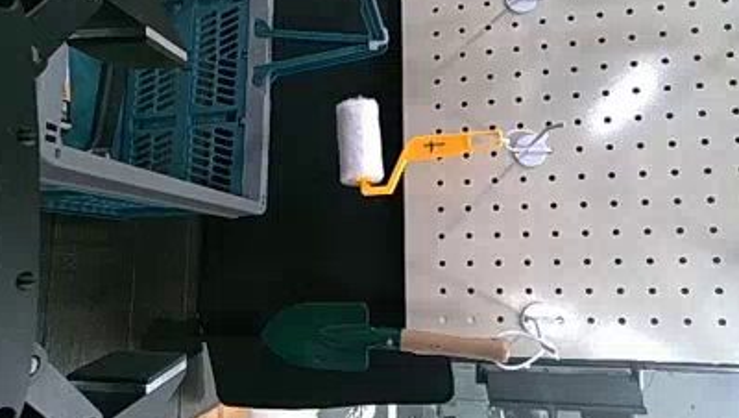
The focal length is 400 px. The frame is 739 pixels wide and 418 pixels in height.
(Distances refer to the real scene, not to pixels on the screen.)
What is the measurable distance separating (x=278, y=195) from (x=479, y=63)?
0.919 feet

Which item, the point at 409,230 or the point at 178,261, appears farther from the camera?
the point at 178,261

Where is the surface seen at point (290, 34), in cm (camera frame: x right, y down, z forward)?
(-7.0, -15.7, 36.1)

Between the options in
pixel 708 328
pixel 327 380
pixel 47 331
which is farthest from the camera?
pixel 327 380

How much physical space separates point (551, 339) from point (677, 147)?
23.0 cm

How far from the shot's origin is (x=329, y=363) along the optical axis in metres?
0.36

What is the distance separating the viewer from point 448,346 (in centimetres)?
33.4

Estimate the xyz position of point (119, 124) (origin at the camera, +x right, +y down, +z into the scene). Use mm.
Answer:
(-239, -80, 386)

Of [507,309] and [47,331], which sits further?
[507,309]

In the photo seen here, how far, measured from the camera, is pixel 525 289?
405 millimetres

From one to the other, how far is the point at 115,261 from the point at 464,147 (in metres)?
0.35

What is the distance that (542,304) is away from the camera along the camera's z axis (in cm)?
39.9

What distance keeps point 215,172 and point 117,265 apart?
0.14 meters

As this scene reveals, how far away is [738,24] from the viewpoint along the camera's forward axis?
0.39 metres

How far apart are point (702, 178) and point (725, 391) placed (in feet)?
7.70

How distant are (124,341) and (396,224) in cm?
30.1

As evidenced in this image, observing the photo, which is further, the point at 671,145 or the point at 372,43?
the point at 671,145

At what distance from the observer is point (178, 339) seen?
46.6cm

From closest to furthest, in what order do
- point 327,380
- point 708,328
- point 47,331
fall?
point 47,331 < point 708,328 < point 327,380

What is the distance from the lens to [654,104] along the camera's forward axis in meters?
0.40

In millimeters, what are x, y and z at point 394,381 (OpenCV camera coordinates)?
(28, 195, 447)

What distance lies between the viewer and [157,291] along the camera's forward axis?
0.44 metres

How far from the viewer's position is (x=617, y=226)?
15.42 inches
